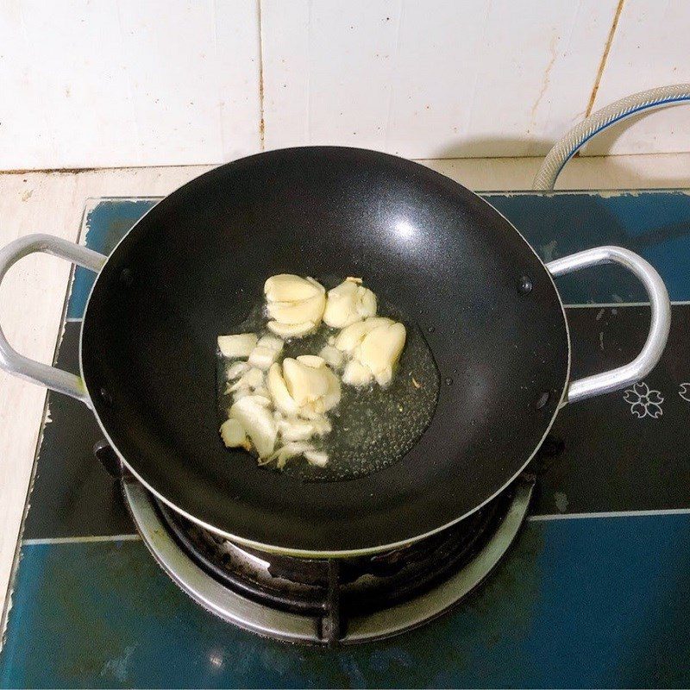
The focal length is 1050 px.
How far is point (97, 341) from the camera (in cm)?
57.3
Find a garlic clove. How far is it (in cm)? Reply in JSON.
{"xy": [256, 423], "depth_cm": 61.5}
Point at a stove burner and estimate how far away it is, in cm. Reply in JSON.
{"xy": [330, 581], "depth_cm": 54.2}
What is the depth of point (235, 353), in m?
0.64
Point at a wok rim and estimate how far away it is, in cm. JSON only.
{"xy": [290, 549], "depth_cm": 51.1}
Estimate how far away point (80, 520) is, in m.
0.58
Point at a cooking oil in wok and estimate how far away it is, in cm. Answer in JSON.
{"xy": [359, 409], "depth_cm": 63.0}
